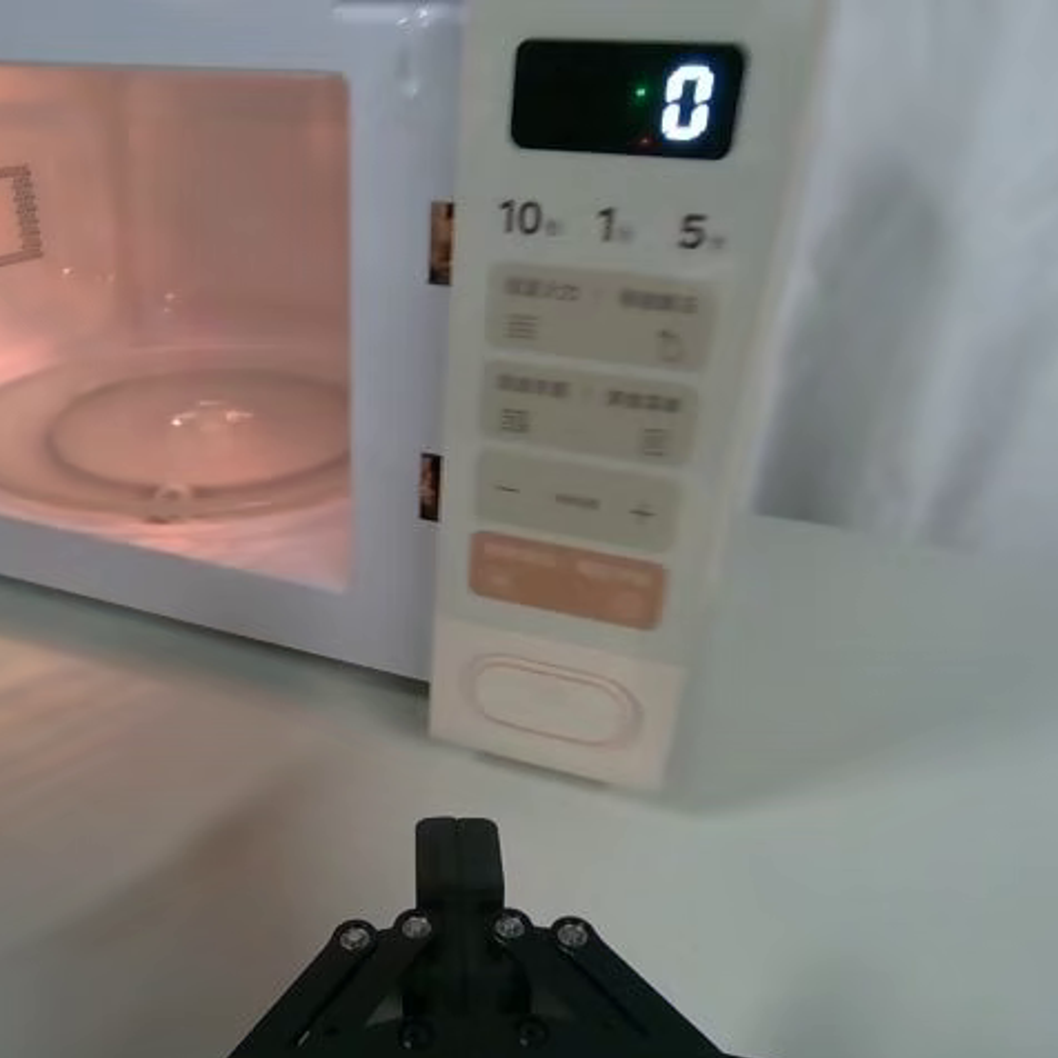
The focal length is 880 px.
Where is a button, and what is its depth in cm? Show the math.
Position in the image: (552, 701)
Edges: (472, 683), (638, 721)
Apparent size = sqrt((638 - 472)**2 + (721 - 683)**2) = 170 px
Actual size ~ 5.5 cm
Depth = focal length * actual size / apparent size = 880 * 5.5 / 170 = 28.5 cm
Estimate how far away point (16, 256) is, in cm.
50.8
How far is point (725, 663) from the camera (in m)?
0.377
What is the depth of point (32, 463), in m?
0.421
